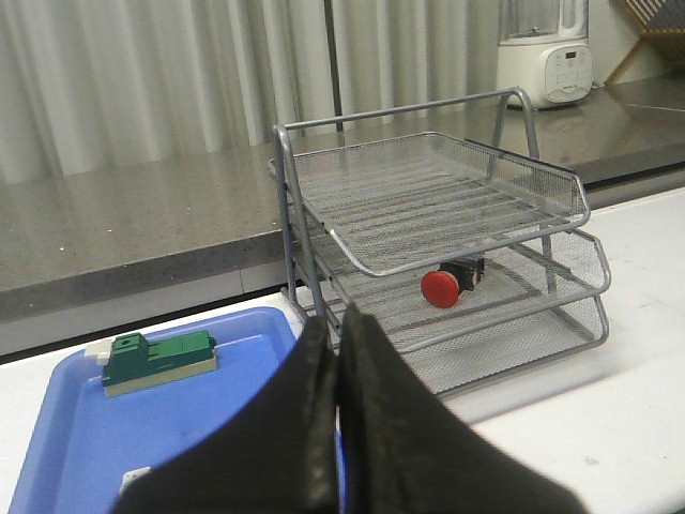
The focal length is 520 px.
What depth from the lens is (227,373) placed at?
23.26 inches

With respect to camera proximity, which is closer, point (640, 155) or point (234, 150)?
point (640, 155)

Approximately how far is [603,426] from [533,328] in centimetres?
15.5

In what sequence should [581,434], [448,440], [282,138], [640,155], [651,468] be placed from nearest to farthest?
[448,440]
[651,468]
[581,434]
[282,138]
[640,155]

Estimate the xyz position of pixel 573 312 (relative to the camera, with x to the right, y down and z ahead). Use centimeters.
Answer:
(26.9, 9.3, 62.0)

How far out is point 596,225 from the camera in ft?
2.831

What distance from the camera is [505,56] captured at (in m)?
1.473

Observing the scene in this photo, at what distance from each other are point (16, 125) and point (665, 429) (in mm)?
1293

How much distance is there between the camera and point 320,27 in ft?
4.484

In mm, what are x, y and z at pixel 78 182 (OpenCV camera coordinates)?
(-551, -105, 1100)

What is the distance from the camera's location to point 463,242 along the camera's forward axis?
1.618 ft

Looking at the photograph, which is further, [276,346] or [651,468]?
[276,346]

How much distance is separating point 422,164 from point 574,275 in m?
0.265

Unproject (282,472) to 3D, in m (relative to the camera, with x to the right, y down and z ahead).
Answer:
(-0.007, 0.028, 0.062)

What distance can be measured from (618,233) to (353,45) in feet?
2.945

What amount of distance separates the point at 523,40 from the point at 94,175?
1137 millimetres

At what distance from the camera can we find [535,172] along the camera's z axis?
0.578 metres

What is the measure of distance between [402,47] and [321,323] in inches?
59.47

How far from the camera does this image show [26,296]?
2.119ft

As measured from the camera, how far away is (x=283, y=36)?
4.420 ft

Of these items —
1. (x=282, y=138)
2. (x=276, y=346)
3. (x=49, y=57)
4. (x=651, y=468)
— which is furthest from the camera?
(x=49, y=57)

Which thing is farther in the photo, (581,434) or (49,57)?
(49,57)

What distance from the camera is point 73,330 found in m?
0.687
